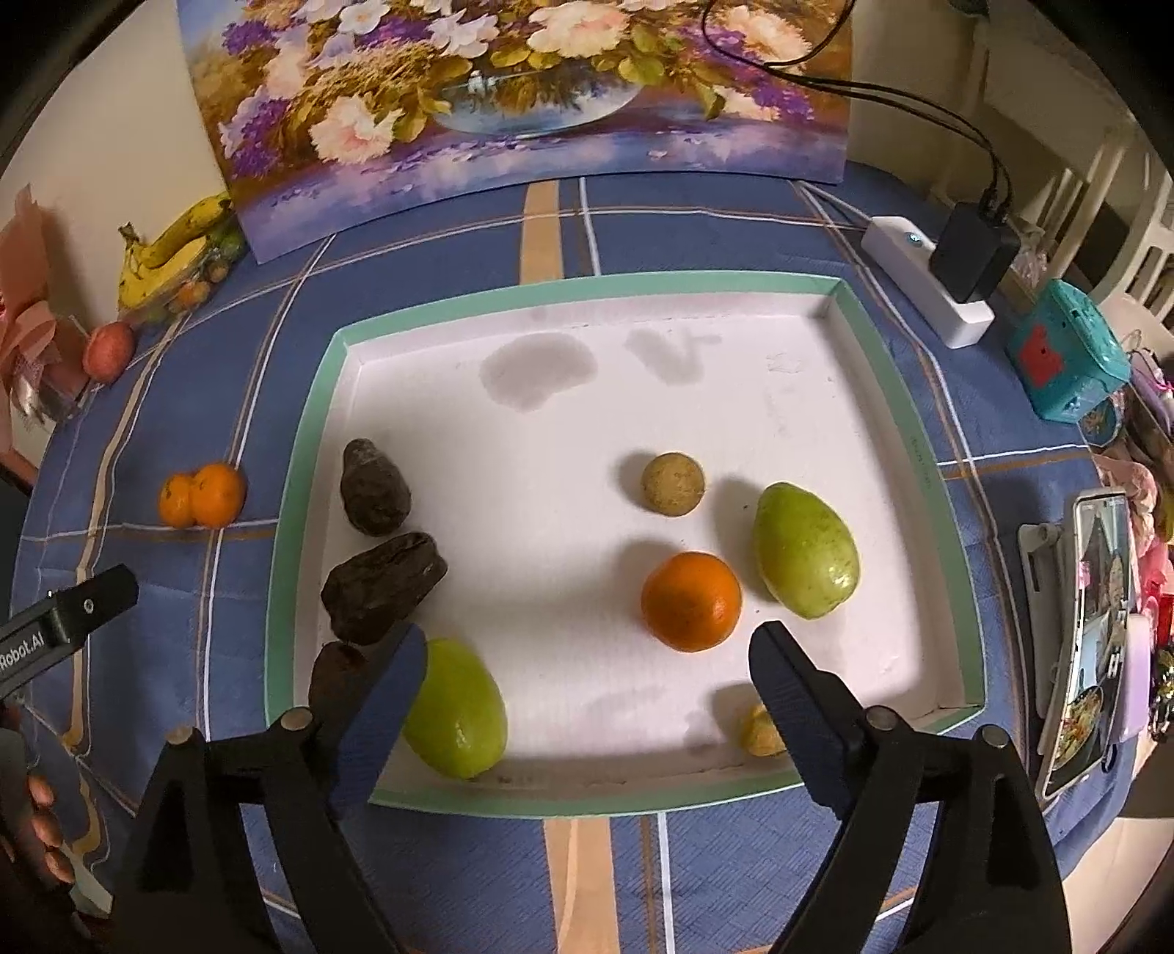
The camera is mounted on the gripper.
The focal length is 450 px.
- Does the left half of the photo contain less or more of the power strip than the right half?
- less
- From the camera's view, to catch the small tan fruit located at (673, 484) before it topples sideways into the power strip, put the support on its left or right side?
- right
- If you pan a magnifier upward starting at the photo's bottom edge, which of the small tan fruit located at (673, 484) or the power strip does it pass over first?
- the small tan fruit
